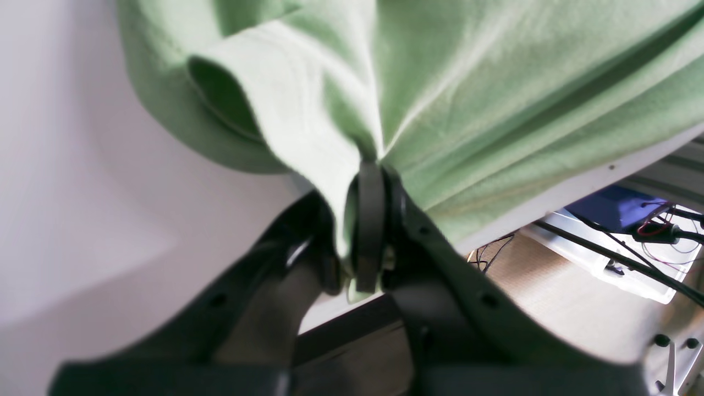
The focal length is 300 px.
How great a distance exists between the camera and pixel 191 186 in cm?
10.4

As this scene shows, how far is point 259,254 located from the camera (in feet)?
0.24

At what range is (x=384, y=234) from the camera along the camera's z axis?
0.09 m

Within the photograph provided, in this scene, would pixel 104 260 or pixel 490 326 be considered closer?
pixel 490 326

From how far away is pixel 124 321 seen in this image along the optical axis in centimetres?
11.8

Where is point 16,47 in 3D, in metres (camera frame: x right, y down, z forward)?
(-0.099, -0.045, 0.084)

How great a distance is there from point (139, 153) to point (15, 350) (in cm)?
10.1

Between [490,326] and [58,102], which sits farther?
[58,102]

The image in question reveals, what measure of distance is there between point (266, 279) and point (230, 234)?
5.2cm

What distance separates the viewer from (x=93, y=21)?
0.279 ft

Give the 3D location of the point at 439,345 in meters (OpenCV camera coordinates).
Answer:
(0.019, 0.034, 0.070)

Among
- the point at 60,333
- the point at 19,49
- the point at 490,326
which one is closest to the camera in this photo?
the point at 490,326

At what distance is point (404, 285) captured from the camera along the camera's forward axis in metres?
0.09

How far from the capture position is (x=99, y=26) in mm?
86

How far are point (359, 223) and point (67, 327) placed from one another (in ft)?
0.41

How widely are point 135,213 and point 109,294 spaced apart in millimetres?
37

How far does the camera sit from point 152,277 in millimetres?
113

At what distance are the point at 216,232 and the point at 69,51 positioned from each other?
69 mm

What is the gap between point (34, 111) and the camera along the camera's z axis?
90 mm

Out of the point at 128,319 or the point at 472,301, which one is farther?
the point at 128,319

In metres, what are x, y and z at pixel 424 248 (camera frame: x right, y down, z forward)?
(0.017, 0.012, 0.077)

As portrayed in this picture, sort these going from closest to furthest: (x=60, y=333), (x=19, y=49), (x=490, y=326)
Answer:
(x=490, y=326) < (x=19, y=49) < (x=60, y=333)

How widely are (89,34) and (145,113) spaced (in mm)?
25
